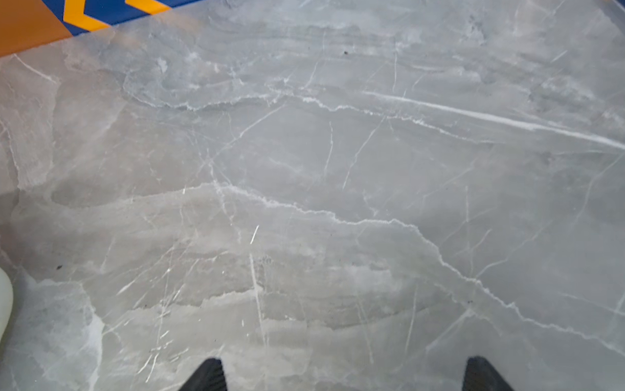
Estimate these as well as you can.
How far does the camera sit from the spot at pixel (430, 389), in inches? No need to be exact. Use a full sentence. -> The spot at pixel (430, 389) appears at a camera distance of 6in.
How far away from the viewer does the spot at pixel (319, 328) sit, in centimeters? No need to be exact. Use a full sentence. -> The spot at pixel (319, 328) is at a depth of 18cm.
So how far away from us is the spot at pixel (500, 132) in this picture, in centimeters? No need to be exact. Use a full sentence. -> The spot at pixel (500, 132) is at a depth of 20cm.
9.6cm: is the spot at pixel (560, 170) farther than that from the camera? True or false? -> true
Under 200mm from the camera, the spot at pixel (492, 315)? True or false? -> true
